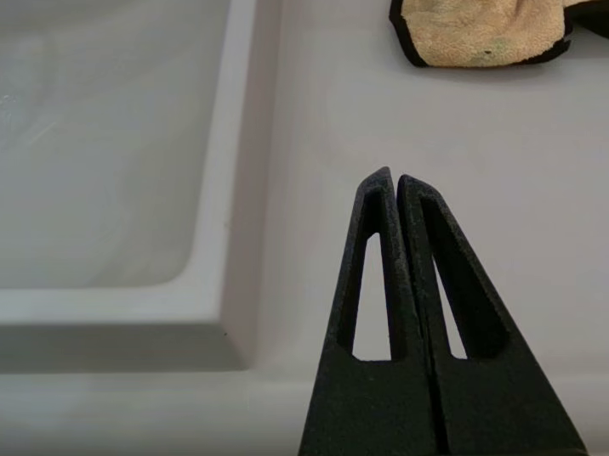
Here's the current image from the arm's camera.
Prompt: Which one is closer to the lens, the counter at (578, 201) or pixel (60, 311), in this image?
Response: pixel (60, 311)

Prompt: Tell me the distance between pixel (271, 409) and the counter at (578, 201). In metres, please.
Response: approx. 0.181 metres

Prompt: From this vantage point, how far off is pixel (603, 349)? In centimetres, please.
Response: approx. 22.8 centimetres

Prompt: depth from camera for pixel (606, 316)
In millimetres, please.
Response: approx. 236 millimetres

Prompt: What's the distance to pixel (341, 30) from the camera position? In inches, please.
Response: approx. 13.8 inches

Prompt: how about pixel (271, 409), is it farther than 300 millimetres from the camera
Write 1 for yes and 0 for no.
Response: 0

